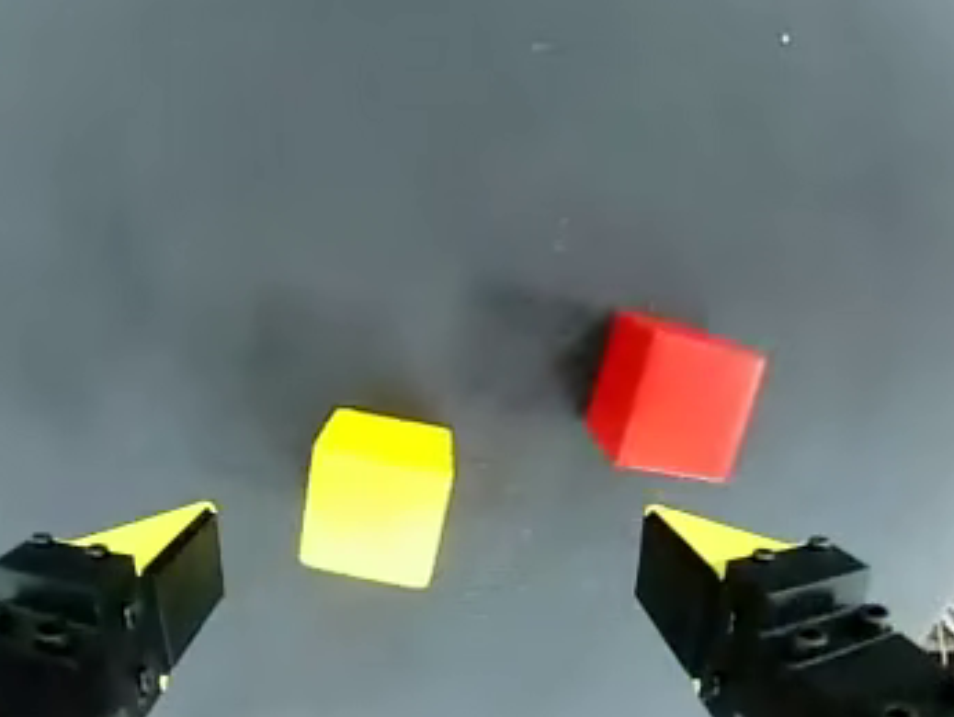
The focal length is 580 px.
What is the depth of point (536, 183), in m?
0.14
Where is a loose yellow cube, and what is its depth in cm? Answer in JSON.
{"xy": [376, 497], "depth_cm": 11.7}
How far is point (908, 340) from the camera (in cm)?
14.0
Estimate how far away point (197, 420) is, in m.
0.15
